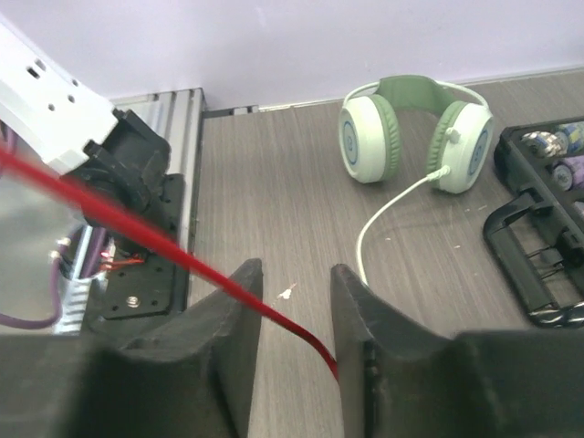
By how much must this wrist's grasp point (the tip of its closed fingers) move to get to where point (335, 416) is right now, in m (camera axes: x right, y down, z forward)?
(0.035, 0.143, 0.172)

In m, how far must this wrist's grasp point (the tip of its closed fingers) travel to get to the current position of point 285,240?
0.296

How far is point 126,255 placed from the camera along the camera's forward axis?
0.430 meters

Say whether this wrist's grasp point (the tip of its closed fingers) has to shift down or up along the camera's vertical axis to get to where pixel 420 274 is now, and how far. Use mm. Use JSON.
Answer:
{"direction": "down", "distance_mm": 37}

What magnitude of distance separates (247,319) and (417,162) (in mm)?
455

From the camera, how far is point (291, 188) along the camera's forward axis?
49.7 centimetres

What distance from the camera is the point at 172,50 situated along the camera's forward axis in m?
0.617

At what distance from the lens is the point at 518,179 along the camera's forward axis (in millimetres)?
427

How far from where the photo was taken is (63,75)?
31.0 centimetres

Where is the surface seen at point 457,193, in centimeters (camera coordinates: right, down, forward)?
(19.8, -3.0, 46.5)

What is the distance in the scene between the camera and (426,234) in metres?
0.431

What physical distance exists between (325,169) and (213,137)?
0.591 feet

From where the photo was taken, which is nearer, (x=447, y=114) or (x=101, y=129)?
(x=101, y=129)

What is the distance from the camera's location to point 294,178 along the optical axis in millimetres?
508

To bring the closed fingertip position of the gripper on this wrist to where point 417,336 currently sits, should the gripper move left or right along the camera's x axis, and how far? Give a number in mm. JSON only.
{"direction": "right", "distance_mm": 24}

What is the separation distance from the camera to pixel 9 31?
27.9cm

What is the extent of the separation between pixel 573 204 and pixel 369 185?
213mm

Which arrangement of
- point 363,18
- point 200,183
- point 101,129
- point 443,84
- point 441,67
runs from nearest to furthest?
point 101,129
point 200,183
point 443,84
point 363,18
point 441,67

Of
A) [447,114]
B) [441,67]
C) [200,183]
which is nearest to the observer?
[447,114]

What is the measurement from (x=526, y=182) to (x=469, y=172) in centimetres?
6.0

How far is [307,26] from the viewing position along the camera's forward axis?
604 millimetres

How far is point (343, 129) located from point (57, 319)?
0.375m

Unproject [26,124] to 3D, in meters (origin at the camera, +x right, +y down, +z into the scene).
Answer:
(-0.198, -0.071, 0.299)

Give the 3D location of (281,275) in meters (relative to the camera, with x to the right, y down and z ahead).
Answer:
(-0.011, 0.059, 0.415)

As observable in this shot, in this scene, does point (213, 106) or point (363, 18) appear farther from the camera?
point (213, 106)

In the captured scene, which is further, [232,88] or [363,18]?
[232,88]

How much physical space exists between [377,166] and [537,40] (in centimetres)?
45.4
